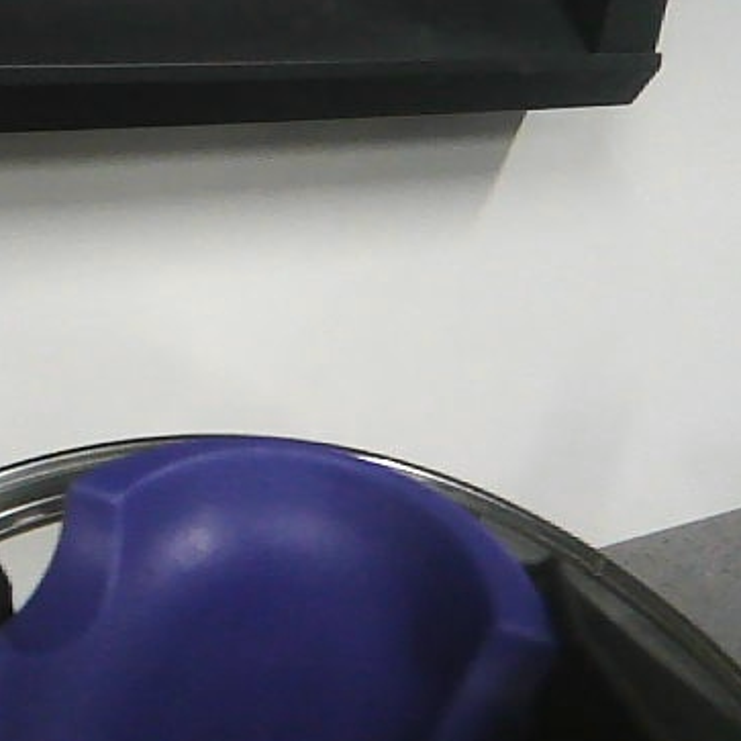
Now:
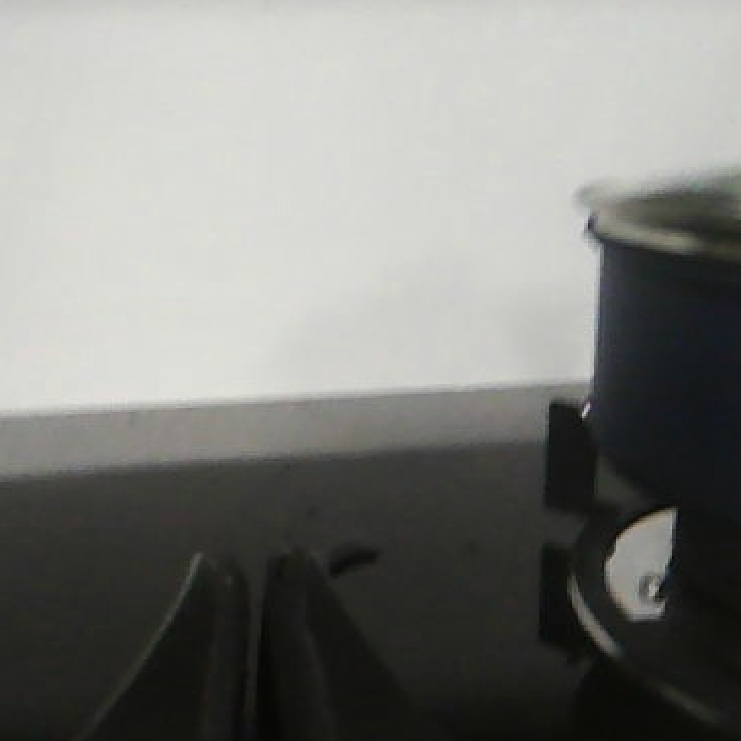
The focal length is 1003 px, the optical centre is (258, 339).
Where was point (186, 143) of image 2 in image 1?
out of view
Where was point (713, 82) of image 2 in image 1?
[302, 355]
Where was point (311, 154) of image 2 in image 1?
out of view
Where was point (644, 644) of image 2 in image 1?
out of view
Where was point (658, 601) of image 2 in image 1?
out of view
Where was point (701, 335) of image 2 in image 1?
out of view
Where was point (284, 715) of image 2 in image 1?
on the gripper
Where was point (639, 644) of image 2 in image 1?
out of view
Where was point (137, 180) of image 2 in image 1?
out of view
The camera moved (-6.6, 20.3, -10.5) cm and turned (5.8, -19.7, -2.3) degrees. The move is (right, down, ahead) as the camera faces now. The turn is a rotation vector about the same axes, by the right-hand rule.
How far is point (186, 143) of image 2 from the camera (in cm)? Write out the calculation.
Match in image 1: out of view, so can't triangulate
Estimated depth: about 54.0 cm
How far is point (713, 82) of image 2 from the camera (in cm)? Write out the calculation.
Match in image 1: (302, 355)
Lens distortion: small
Without the rotation = (302, 355) rotated by (-5.8, 19.7, 2.3) degrees = (667, 473)
Shift in y = 473 - 82 = 391 px
Pixels from centre = 473 - 339 = 134 px
Depth = (focal length * move down - pixels from centre * move ahead) / shift = (1003 * 20.3 - 134 * (-10.5)) / 391 = (20360.9 - (-1407)) / 391 = 21767.9 / 391 = 55.7 cm
